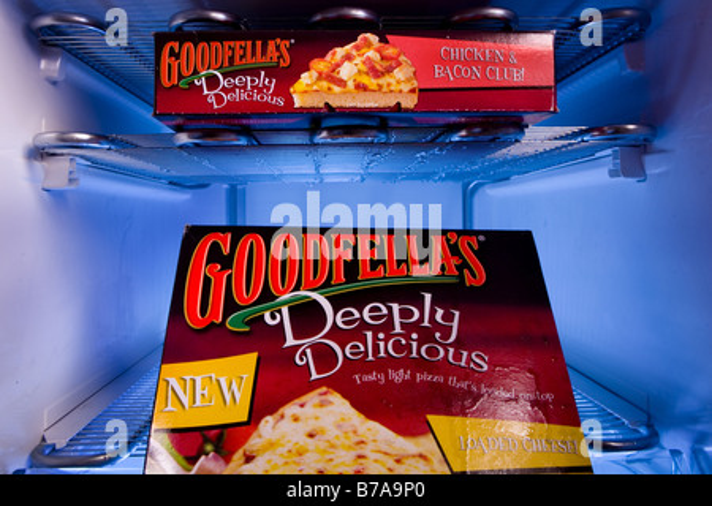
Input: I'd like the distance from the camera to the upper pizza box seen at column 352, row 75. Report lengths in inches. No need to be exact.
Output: 17 inches.
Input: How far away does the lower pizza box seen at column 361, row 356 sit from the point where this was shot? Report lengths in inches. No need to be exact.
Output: 15 inches.
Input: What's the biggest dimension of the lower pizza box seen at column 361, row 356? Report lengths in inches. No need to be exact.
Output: 10 inches.
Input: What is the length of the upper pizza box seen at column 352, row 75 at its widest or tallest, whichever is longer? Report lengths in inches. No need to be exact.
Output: 10 inches.
